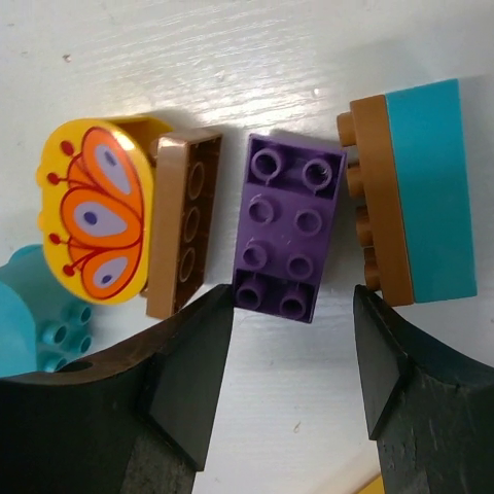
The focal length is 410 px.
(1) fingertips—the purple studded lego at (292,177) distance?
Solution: 4.4 cm
